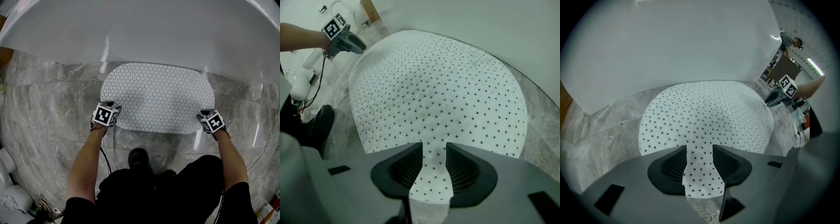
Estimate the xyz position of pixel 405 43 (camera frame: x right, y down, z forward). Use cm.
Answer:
(-6.1, -24.3, 25.6)

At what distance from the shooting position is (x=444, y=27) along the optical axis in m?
0.183

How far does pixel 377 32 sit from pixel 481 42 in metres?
0.803

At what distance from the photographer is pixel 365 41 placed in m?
0.545

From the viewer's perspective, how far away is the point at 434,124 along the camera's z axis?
0.160 m

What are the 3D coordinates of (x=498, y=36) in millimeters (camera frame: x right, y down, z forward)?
(158, -154, 92)

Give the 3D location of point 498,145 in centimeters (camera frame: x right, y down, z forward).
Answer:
(12.7, 6.0, 10.7)

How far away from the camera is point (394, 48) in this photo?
0.882ft

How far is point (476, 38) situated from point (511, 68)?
11.5cm

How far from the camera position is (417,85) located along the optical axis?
0.617 feet

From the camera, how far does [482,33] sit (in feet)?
0.381

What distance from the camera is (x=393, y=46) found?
0.280 metres

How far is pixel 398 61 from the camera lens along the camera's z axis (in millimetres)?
229

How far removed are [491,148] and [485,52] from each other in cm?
22.0

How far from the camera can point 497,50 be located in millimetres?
120
